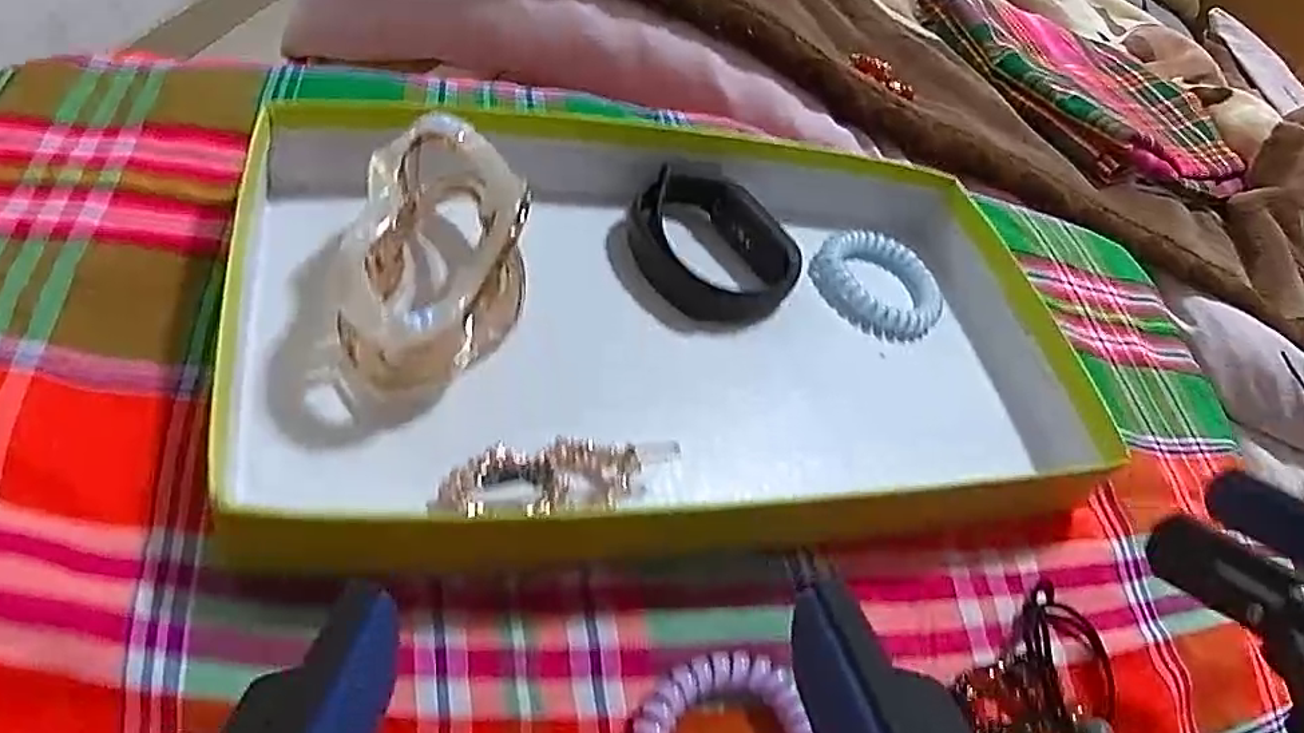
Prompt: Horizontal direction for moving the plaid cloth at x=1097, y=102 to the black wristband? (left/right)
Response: left

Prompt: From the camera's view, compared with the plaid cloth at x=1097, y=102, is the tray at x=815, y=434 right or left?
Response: left

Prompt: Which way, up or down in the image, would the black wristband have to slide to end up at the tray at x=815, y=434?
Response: down

